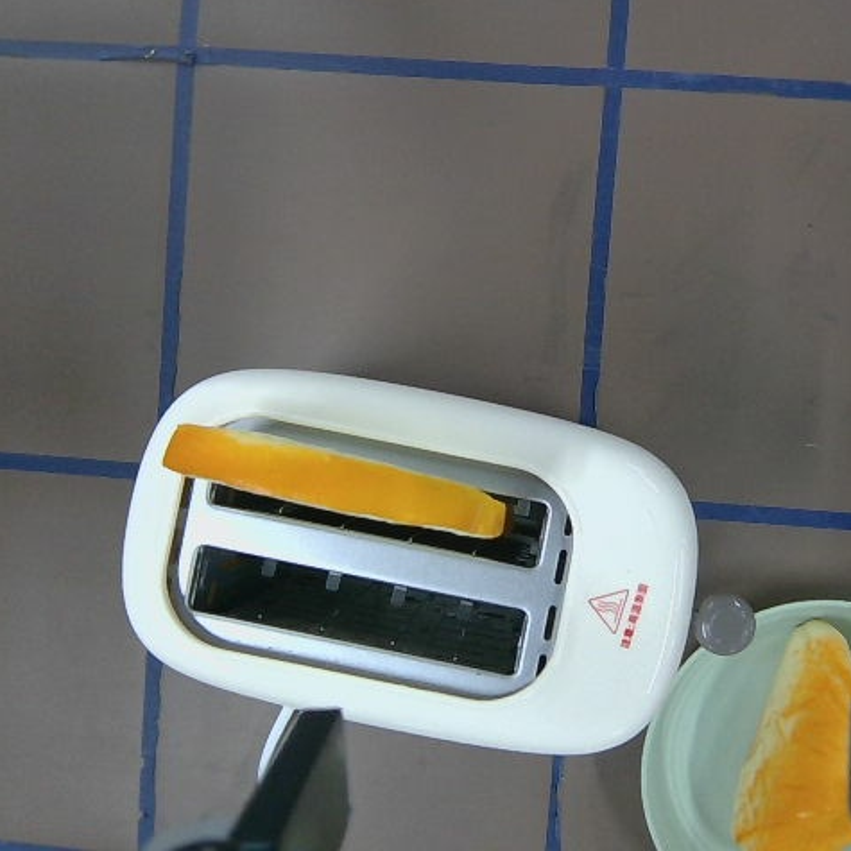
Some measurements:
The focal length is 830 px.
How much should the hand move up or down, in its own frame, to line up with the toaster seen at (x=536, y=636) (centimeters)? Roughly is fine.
It's 4cm down in the gripper's frame.
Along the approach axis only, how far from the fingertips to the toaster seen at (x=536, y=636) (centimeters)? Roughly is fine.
Around 15cm forward.
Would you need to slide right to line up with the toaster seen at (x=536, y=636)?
no
